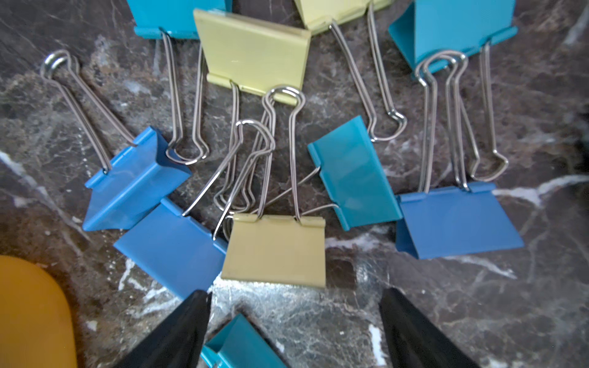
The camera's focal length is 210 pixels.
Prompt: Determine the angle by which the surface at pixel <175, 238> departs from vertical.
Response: 54°

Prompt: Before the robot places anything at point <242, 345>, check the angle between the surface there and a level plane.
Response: 73°

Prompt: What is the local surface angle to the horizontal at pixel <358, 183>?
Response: 40°

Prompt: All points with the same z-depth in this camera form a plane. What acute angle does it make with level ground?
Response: 4°

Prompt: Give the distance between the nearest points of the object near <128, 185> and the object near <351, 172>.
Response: 6.7 cm

